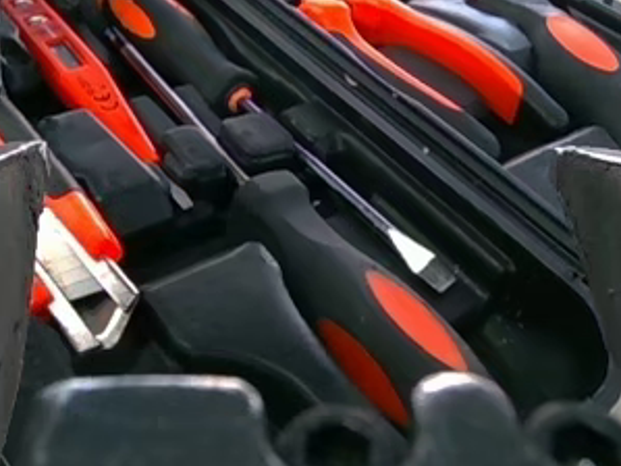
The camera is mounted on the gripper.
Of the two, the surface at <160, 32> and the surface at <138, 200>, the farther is the surface at <160, 32>.
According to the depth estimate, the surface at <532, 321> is 8.5 inches from the camera.
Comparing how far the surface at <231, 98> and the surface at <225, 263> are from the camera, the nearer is the surface at <225, 263>.
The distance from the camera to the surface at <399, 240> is 8.8 inches.
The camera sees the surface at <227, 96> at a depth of 9.7 inches.
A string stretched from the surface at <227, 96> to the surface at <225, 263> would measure 2.7 inches.
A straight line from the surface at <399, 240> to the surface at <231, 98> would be 2.6 inches long.
